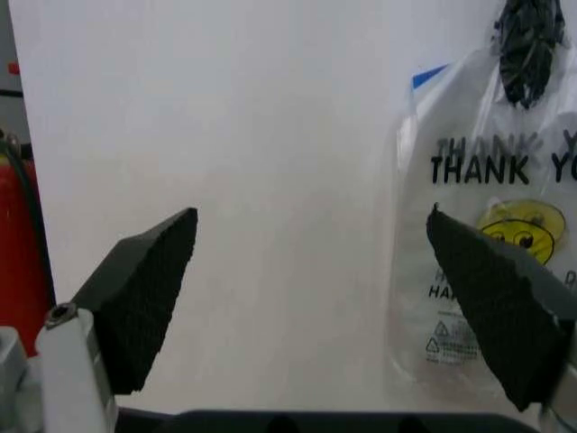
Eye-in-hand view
distance from the bag at (477, 193) to point (174, 170) is roughly 18.5 inches
The z-distance from the camera to the bag at (477, 193) is 16.3 inches.
The real-world distance between point (233, 184) and point (22, 191) is approximately 15.9 inches.
Depth-wise, of point (22, 191) and point (531, 101), the nearer is point (531, 101).
The range from the camera to point (140, 90) is 18.7 inches.
The distance between the lens and point (233, 184) is 19.1 inches.
The distance from the camera to point (333, 213) comes out to 18.7 inches.
Point (174, 170) appears at a camera distance of 19.4 inches.
